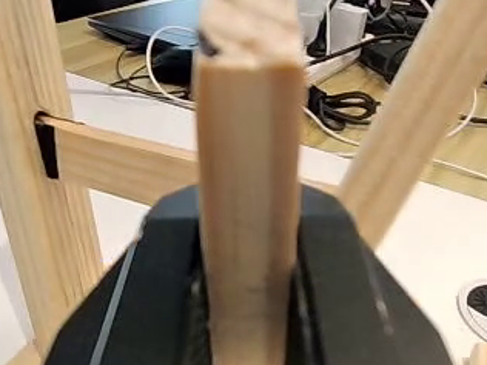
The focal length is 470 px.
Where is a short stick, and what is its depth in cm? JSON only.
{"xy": [248, 151], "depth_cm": 6.1}
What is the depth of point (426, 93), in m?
0.118
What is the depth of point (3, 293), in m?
0.290
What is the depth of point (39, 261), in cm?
20.1
